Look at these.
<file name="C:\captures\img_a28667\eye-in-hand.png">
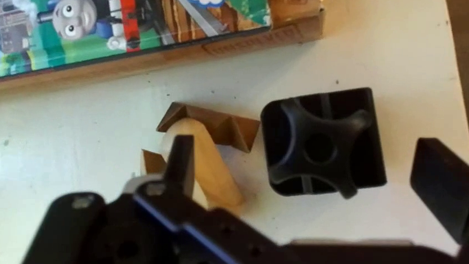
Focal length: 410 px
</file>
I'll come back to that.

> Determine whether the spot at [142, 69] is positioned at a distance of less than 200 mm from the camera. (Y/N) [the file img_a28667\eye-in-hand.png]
N.
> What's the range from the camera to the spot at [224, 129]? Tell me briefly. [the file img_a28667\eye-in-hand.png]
259 mm, roughly.
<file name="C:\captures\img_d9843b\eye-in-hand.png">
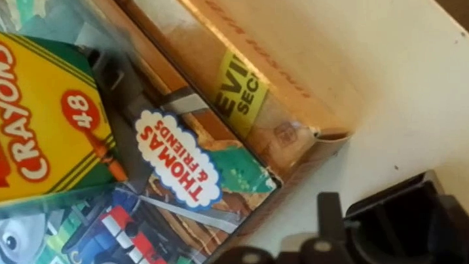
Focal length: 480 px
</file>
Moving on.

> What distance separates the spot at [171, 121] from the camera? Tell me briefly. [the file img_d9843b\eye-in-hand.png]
Somewhere near 240 mm.
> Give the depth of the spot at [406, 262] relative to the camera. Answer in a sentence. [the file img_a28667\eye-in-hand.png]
It's about 93 mm away.
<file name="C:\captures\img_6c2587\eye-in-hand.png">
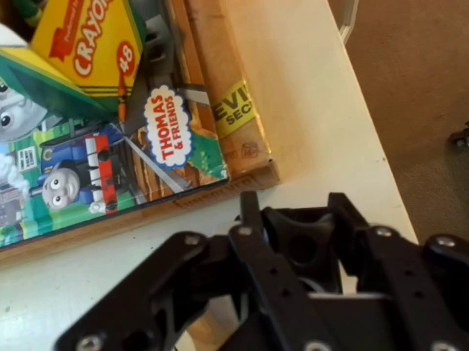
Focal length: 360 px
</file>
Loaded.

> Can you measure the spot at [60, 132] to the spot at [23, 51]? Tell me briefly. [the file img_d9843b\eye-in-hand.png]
Somewhere around 38 mm.
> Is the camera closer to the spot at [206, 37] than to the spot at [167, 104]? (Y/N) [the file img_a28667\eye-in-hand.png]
Y.
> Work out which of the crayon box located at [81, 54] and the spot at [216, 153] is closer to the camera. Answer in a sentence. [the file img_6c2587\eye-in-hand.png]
The crayon box located at [81, 54] is nearer the lens.
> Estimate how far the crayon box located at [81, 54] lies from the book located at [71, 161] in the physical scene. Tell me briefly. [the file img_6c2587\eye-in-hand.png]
Just about 80 mm.
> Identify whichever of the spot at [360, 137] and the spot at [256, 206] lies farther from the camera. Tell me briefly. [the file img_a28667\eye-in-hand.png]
Farther: the spot at [256, 206]
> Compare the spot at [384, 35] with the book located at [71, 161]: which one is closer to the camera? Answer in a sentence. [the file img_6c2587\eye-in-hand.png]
The book located at [71, 161] is nearer the lens.
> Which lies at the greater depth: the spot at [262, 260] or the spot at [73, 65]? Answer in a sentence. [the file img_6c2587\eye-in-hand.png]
I think the spot at [73, 65].
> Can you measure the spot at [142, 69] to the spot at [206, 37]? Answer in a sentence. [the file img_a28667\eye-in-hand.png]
They're about 70 mm apart.
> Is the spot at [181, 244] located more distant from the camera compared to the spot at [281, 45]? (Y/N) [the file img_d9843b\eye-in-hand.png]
N.
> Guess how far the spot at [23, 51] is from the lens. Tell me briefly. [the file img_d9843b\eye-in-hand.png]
Estimated at 229 mm.
